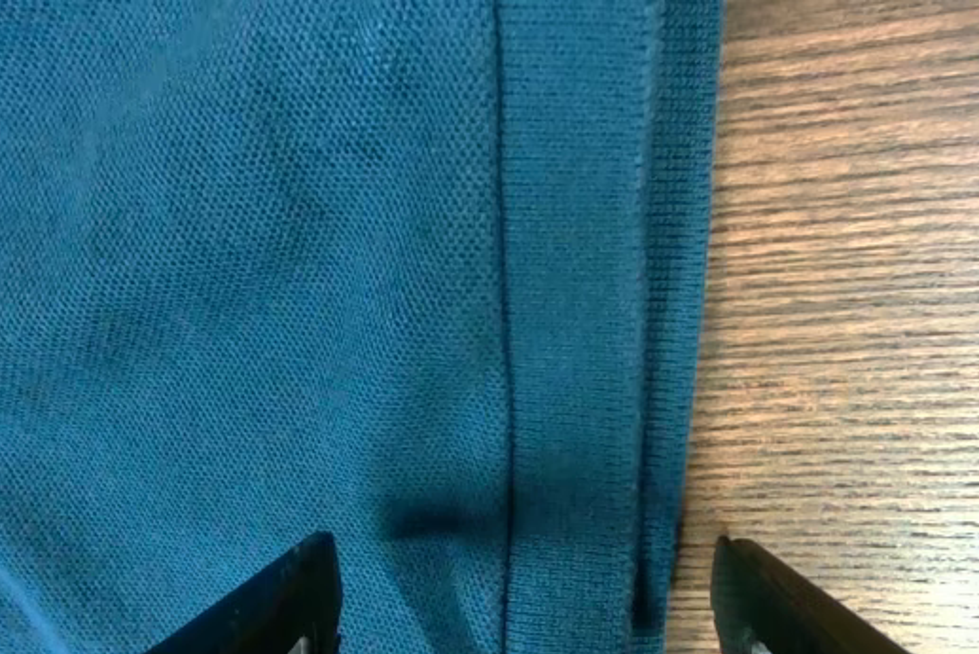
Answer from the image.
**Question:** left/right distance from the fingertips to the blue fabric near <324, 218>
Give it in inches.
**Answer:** Left: 1.3 in

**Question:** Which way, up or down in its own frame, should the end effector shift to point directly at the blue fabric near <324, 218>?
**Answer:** Up

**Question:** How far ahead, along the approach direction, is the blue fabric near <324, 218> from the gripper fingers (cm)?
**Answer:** 1.8 cm

